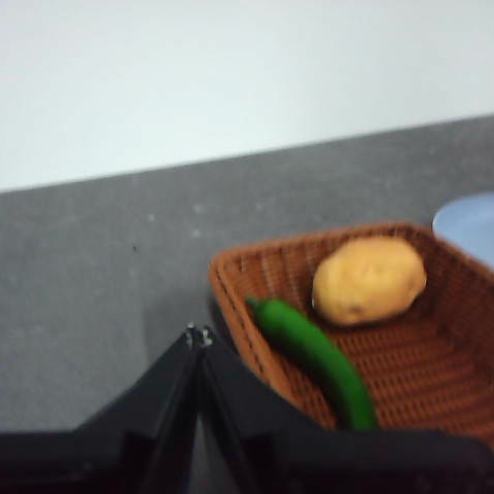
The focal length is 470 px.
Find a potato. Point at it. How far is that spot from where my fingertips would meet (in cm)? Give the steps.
Where the fingertips would meet: at (197, 342), depth: about 13.3 cm
Potato: at (367, 281), depth: about 33.9 cm
Forward = object depth - fingertip depth = 33.9 - 13.3 = 20.6 cm
Right of the fingertips: about 12.3 cm
Down from the fingertips: about -0.2 cm
Straight-line distance = sqrt(forward^2 + right^2 + down^2) = sqrt(20.6^2 + 12.3^2 + (-0.2)^2) = 24.0 cm
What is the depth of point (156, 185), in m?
0.717
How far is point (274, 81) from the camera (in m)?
0.764
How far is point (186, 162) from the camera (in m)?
0.798
